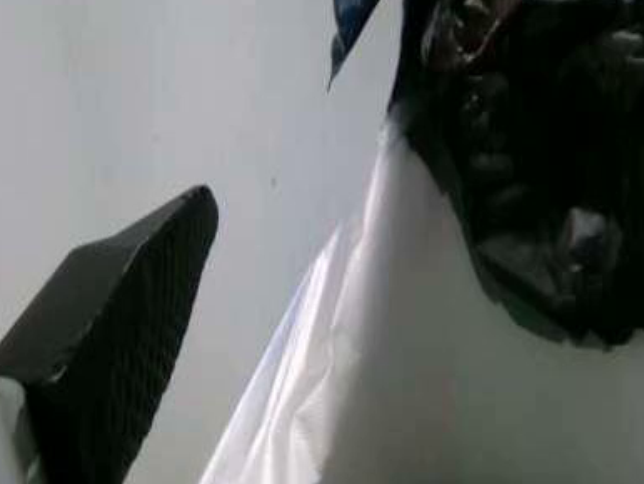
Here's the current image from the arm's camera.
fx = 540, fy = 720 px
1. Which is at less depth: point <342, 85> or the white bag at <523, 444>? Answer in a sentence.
In the depth comparison of point <342, 85> and the white bag at <523, 444>, the closer one is the white bag at <523, 444>.
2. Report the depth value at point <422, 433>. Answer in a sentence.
The estimated depth of point <422, 433> from the camera is 172 mm.
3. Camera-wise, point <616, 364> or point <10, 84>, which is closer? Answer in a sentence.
In the comparison between point <616, 364> and point <10, 84>, the closer to the camera is point <616, 364>.
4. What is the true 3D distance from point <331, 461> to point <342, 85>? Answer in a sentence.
From point <331, 461> to point <342, 85> it is 102 mm.
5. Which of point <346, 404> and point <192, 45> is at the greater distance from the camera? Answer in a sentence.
Comparing point <192, 45> and point <346, 404>, the more distant object is point <192, 45>.
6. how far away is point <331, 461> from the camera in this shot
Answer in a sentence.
The depth of point <331, 461> is 146 mm.
